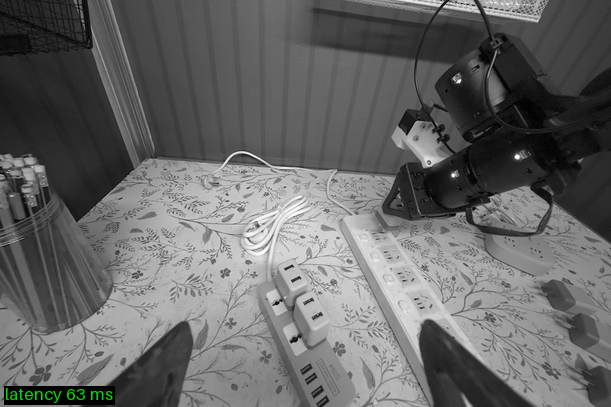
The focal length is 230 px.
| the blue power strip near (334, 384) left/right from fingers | Right: 3.3cm. |
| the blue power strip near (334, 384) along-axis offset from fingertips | 7.3cm. |
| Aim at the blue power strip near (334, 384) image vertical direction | Down. |
